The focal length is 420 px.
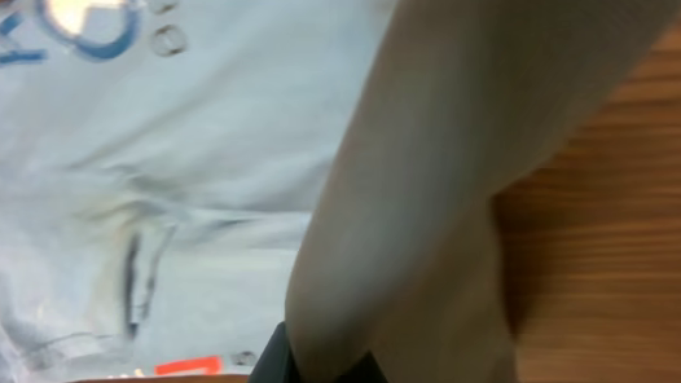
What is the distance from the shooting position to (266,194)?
0.718 feet

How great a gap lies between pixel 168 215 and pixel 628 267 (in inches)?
9.07

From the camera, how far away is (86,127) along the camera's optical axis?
234 mm

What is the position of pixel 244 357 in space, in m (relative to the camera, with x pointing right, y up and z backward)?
(-0.061, -0.105, -0.261)

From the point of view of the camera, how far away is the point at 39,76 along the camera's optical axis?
231mm

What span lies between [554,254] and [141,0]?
0.230 m

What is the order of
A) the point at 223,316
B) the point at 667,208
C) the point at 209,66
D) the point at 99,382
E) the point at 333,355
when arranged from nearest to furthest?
1. the point at 333,355
2. the point at 667,208
3. the point at 209,66
4. the point at 223,316
5. the point at 99,382

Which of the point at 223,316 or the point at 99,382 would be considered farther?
the point at 99,382

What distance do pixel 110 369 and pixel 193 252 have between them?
139mm

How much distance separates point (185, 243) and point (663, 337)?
0.242 metres

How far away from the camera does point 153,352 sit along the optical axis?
28.1 cm

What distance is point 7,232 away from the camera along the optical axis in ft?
0.921

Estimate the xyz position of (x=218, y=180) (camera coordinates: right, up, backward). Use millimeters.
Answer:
(-66, 6, -224)

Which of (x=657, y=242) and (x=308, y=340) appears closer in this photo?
(x=308, y=340)

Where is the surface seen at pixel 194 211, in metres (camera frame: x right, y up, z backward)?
(-0.083, -0.011, -0.234)

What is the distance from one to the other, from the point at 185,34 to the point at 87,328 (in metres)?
0.225

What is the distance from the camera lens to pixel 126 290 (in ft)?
0.880

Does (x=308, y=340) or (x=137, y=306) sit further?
(x=137, y=306)

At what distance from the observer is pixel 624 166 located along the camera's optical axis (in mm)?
174

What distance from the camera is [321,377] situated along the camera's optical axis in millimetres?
69

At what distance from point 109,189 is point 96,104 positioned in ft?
0.168

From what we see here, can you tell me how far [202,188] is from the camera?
0.746ft

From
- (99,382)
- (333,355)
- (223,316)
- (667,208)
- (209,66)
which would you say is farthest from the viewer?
(99,382)
